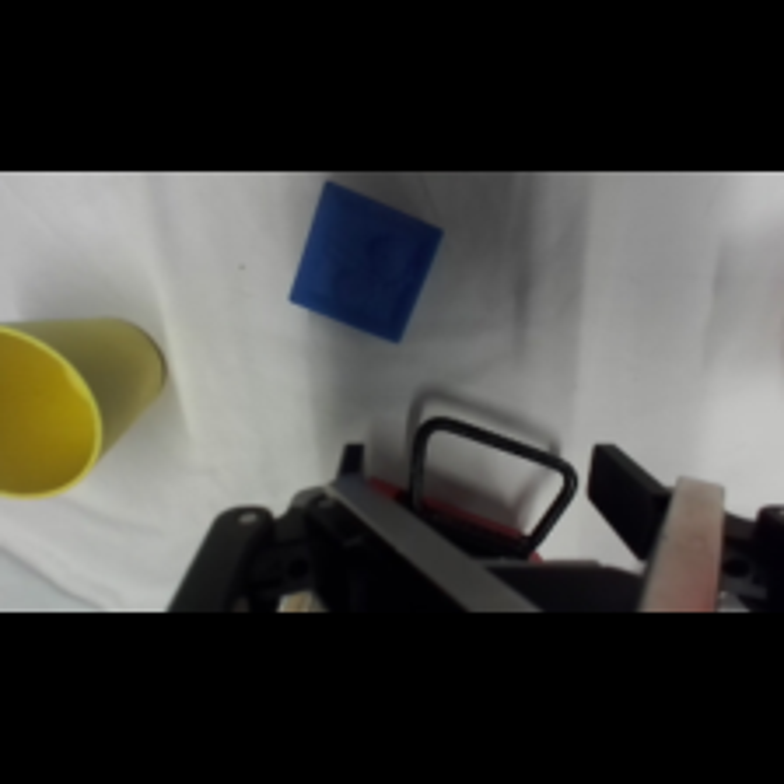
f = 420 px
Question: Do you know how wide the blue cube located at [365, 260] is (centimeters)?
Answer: 5.6 centimeters

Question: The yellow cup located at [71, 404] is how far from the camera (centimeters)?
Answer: 25.2 centimeters

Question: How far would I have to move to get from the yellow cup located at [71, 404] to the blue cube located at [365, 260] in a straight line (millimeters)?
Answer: 199 millimeters

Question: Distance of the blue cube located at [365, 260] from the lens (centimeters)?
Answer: 19.7 centimeters

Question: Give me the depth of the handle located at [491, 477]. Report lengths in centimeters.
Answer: 28.6 centimeters

